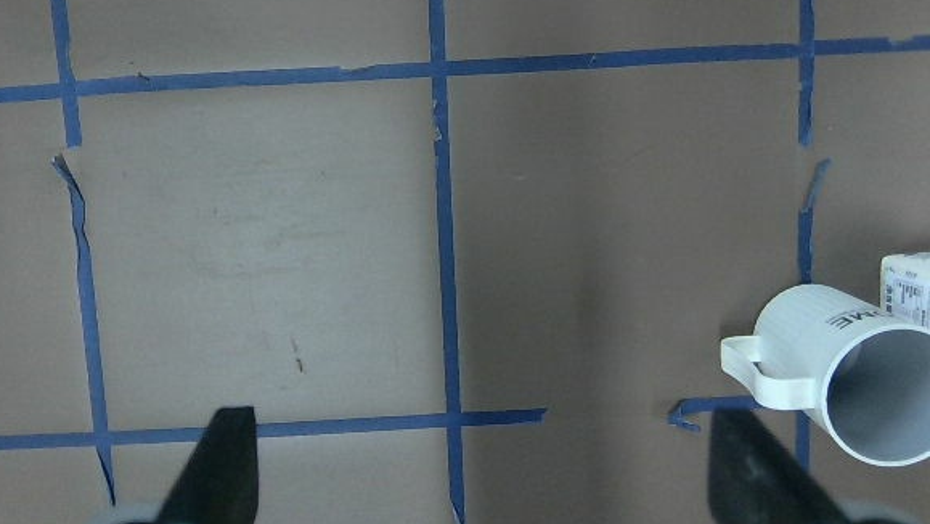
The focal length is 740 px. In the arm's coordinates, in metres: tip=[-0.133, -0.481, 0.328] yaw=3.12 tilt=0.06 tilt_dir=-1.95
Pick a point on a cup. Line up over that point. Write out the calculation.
Cup: at (824, 356)
Where the gripper would land: (433, 215)
Gap right in the image ≈ 0.214 m
Gap up in the image ≈ -0.073 m
Image right, in the arm's axes = (cos(yaw), sin(yaw)) = (cos(3.12), sin(3.12)) = (-1.000, 0.022)
Image up, in the arm's axes = (-sin(yaw), cos(yaw)) = (-0.022, -1.000)
Move = gap right · image right + gap up · image up = 0.214 · (-1.000, 0.022) + (-0.073) · (-0.022, -1.000) = (-0.212, 0.078) m
Goal = tip + move = (-0.133, -0.481) + (-0.212, 0.078) = (-0.345, -0.403) m
Distance to move = √((-0.212)² + 0.078²) = 0.226 m
Lined up to begin with (within 0.02 m)? 0.226 ≥ 0.02, so no
